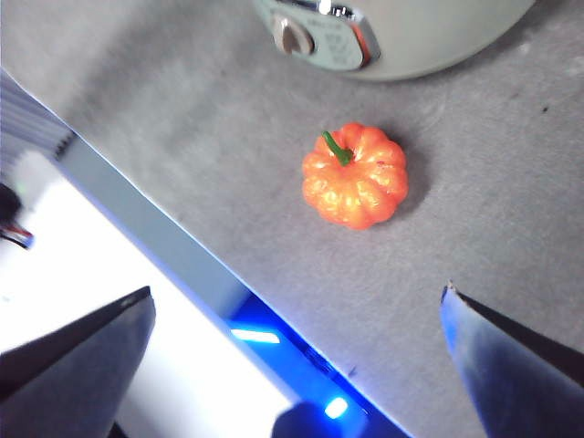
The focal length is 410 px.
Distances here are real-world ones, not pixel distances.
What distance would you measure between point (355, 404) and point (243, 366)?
0.075ft

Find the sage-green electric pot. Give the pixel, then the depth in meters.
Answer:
(430, 32), 0.276 meters

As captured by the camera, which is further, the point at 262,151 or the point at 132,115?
the point at 132,115

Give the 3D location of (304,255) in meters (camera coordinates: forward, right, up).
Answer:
(0.356, 0.004, -0.033)

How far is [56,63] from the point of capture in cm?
53.0

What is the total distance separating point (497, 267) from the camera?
30.0cm

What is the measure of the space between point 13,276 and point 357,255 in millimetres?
392

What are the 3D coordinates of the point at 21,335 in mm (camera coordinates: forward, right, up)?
(443, -298, -127)

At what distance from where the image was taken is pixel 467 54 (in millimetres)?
308

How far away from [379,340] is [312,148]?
17.6 centimetres

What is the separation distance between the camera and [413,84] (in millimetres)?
355

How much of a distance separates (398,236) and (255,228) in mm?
128

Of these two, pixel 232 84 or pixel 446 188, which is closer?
pixel 446 188

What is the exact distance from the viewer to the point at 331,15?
10.42 inches

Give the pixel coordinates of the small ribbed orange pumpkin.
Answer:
(354, 175)

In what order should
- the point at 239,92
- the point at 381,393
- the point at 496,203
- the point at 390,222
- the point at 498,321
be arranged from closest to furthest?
the point at 381,393
the point at 498,321
the point at 496,203
the point at 390,222
the point at 239,92

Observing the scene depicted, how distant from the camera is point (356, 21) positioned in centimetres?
26.4

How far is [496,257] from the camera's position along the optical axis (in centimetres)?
30.2

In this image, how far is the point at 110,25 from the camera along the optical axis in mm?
511
